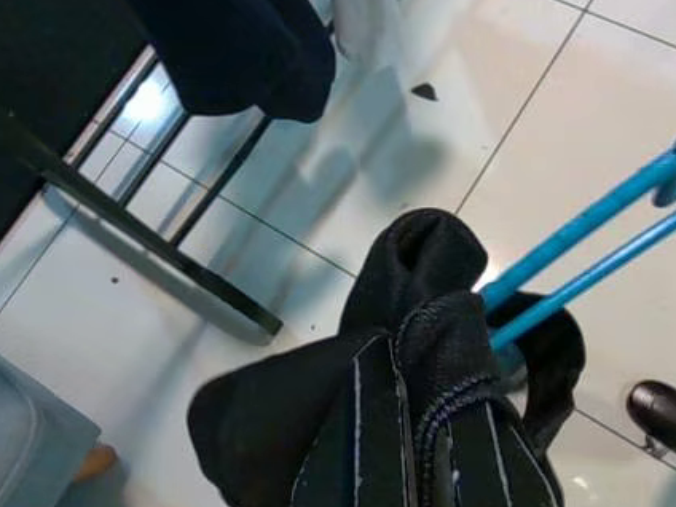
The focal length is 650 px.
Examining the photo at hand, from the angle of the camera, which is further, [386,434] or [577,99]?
[577,99]

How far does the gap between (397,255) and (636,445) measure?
79.6cm

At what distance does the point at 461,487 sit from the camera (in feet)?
0.24

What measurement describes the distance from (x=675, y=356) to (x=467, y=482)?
83.6 centimetres

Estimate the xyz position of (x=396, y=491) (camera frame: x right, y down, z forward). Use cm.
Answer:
(0.6, 2.6, 7.1)

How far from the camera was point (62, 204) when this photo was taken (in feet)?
3.60

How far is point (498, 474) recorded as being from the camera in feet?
0.24

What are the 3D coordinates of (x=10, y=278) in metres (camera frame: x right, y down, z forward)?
(-0.534, 0.040, 1.071)

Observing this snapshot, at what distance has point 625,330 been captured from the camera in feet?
2.67

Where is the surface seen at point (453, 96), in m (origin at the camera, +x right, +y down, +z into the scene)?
(0.177, -0.242, 0.992)

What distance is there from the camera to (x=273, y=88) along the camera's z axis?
0.64 metres

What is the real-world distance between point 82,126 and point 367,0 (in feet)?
2.14

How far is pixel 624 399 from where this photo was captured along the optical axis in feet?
2.61

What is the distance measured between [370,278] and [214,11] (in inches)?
19.13

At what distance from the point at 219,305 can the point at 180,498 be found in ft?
0.90

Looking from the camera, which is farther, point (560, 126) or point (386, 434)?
point (560, 126)

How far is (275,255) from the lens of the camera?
3.180 feet

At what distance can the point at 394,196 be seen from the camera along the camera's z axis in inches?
37.72

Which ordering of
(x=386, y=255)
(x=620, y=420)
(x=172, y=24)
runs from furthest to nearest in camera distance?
1. (x=620, y=420)
2. (x=172, y=24)
3. (x=386, y=255)

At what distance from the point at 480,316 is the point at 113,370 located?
96.1cm

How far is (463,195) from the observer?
36.82 inches

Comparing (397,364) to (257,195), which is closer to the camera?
(397,364)

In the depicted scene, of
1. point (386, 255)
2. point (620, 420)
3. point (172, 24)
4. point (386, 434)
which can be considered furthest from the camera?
point (620, 420)
